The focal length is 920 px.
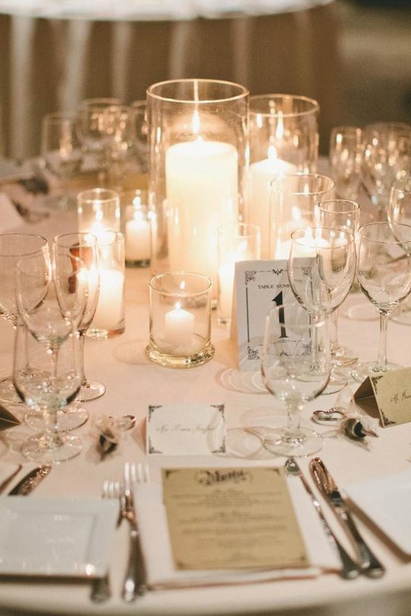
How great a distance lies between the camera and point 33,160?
2636mm

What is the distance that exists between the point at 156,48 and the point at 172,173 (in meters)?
2.27

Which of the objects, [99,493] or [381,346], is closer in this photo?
[99,493]

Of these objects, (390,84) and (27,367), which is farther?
(390,84)

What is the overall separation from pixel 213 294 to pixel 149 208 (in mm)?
326

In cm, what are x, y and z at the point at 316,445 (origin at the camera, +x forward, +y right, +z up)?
(136, 16, -20)

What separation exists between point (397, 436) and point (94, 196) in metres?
0.92

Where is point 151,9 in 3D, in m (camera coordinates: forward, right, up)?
(4.01, -0.24, 1.31)

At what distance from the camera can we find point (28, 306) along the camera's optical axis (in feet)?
4.86

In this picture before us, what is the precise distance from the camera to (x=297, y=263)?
4.98ft

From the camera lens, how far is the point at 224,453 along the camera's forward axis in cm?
134

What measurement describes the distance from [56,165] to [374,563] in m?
1.55

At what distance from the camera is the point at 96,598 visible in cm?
103

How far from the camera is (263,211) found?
6.47 ft

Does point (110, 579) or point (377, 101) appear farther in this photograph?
point (377, 101)

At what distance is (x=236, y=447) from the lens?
4.46 feet

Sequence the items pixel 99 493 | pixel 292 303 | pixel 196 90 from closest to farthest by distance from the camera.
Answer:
pixel 99 493
pixel 292 303
pixel 196 90

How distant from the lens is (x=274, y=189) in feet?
5.99

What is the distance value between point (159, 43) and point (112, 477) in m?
2.94

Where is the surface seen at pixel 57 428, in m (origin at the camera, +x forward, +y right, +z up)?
(1.40, -0.22, -0.18)

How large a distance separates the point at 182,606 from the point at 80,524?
18 cm

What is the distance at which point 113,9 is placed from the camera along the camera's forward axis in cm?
399

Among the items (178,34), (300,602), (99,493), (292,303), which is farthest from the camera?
(178,34)
